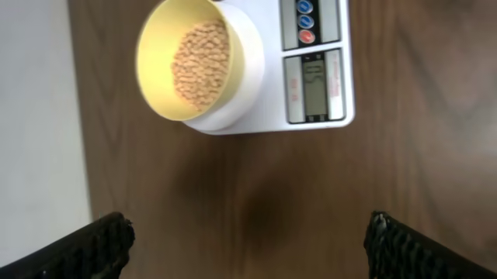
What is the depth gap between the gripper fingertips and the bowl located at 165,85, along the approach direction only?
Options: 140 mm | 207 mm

207 mm

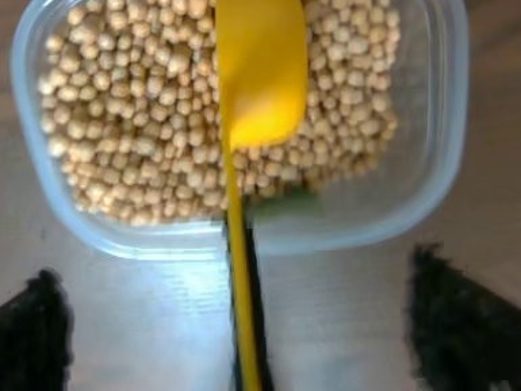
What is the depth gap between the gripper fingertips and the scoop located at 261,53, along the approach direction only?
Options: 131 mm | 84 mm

84 mm

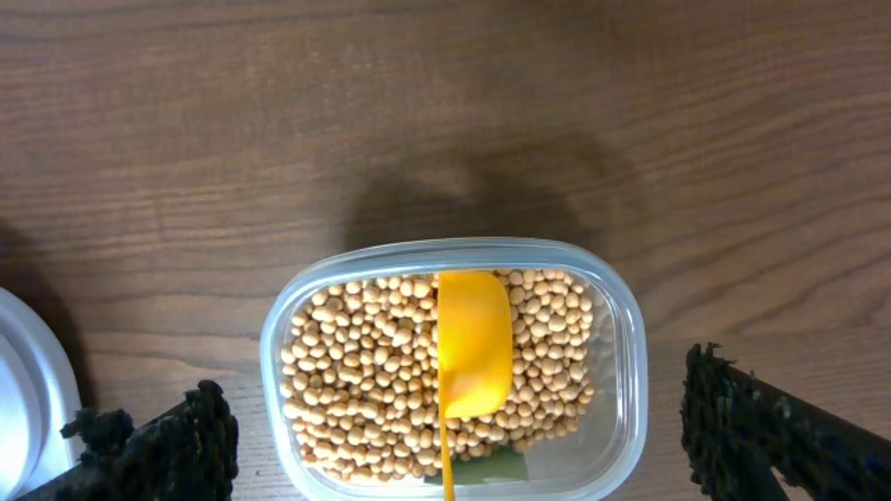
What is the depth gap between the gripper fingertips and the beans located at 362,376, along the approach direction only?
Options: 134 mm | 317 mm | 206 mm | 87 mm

87 mm

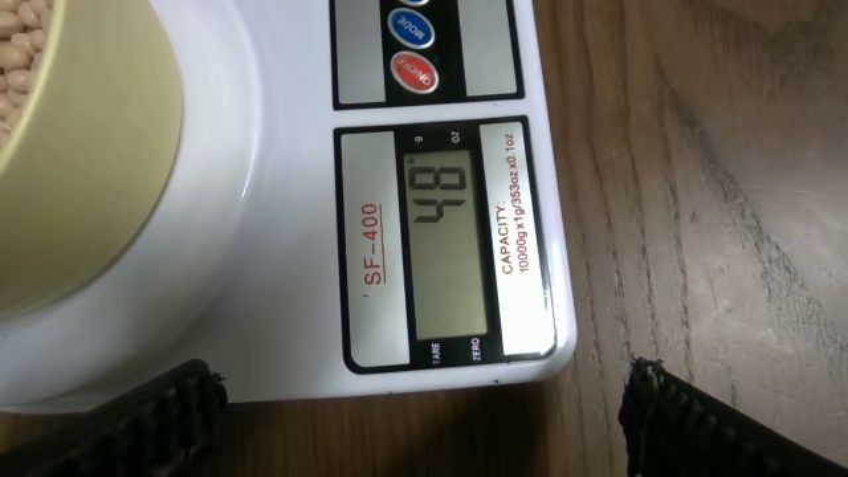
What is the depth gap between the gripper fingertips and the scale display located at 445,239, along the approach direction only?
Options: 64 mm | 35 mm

35 mm

